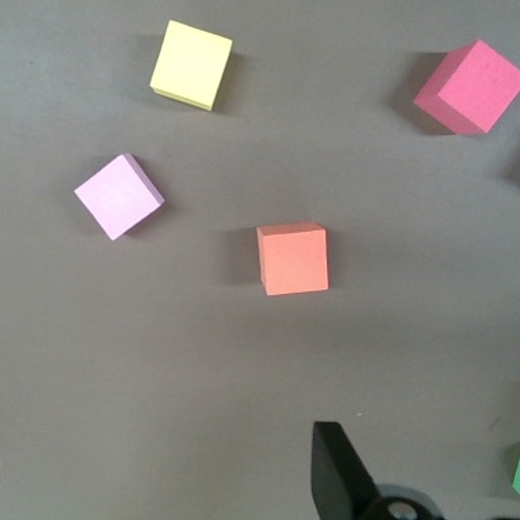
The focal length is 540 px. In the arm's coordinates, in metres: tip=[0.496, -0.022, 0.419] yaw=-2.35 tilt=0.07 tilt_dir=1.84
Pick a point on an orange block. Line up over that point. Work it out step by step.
Orange block: pixel (291, 247)
Where the gripper would land: (191, 249)
Error right in the picture ≈ 0.099 m
Error up in the picture ≈ 0.009 m
Picture right, in the arm's axes = (cos(yaw), sin(yaw)) = (cos(-2.35), sin(-2.35)) = (-0.703, -0.711)
Picture up, in the arm's axes = (-sin(yaw), cos(yaw)) = (0.711, -0.703)
Move = error right · picture right + error up · picture up = 0.099 · (-0.703, -0.711) + 0.009 · (0.711, -0.703) = (-0.063, -0.077) m
New position = tip + move = (0.496, -0.022) + (-0.063, -0.077) = (0.433, -0.099) m
Distance to move = √((-0.063)² + (-0.077)²) = 0.099 m
Lined up already (within 0.02 m)? 0.099 ≥ 0.02, so no
